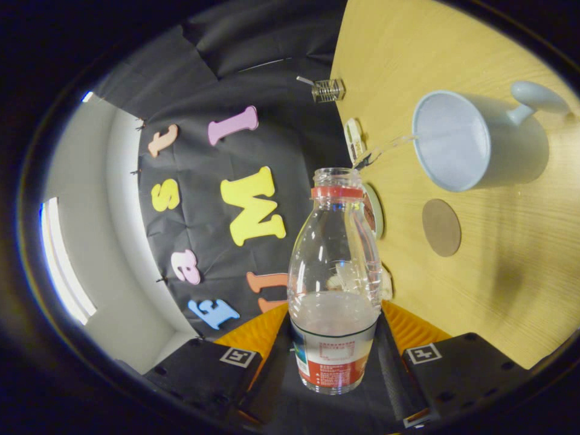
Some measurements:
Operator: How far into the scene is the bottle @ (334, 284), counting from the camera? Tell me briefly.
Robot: It's roughly 0.096 metres from the lens.
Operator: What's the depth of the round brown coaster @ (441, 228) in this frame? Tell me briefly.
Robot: It's about 0.241 metres away.
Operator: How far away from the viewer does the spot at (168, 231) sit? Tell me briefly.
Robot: About 1.041 metres from the camera.
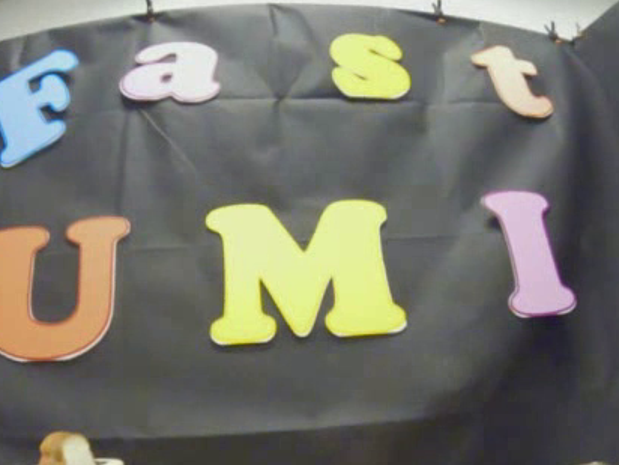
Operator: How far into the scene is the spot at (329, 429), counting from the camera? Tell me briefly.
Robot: It's roughly 0.712 metres from the lens.
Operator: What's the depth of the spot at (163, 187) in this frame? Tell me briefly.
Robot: It's about 0.914 metres away.
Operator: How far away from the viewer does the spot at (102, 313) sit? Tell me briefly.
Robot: About 0.779 metres from the camera.
